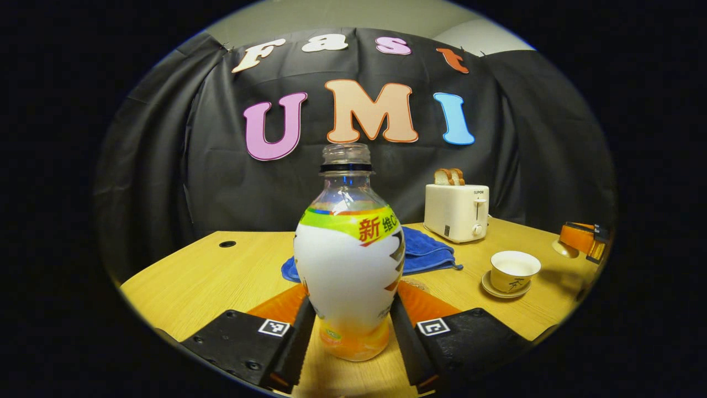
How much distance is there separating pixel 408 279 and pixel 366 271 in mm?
227

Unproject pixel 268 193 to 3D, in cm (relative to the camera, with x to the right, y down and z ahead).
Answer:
(-36.1, -4.3, 67.4)

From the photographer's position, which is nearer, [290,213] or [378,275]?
[378,275]

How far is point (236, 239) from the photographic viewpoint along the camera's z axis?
47.7 cm

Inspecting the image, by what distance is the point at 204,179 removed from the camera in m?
0.553

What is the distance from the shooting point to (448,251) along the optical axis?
1.057 feet

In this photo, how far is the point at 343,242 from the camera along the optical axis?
0.250ft

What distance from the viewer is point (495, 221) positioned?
0.618 metres

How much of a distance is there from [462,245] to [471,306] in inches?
11.30

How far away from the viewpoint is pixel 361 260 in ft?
0.248

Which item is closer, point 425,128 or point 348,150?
point 348,150

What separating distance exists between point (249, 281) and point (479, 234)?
0.571 metres

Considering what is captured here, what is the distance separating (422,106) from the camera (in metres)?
0.690

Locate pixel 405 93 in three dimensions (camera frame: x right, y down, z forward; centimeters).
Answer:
(23.5, -58.5, 66.4)

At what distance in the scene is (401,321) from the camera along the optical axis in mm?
77
